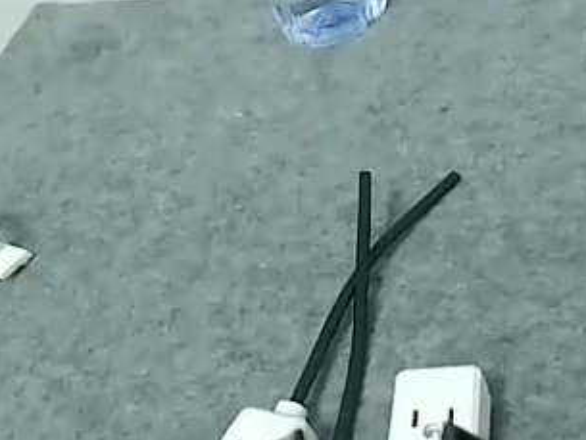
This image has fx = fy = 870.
Question: What's the as-the-crow-flies distance from pixel (158, 310) to pixel (402, 4)? Answer in mm.
Answer: 201 millimeters

Question: What's the depth of pixel (350, 337) in this frame? Answer in mm.
Answer: 312 millimeters

Question: How far away does pixel (331, 281) sit from the point where this was shot? Answer in mm.
Answer: 337 millimeters

Question: How do pixel (506, 187) and pixel (0, 64) compare, which is closer to the camera?
Answer: pixel (506, 187)

Question: Depth estimate for pixel (158, 310), please. Answer in mm.
Answer: 363 millimeters

Question: Distance of pixel (377, 408) relative to pixel (506, 187)? Answer in mm.
Answer: 107 millimeters

Question: Determine whether pixel (377, 408) is located at a distance greater than 200 millimeters from the camera. Answer yes or no.
Answer: yes

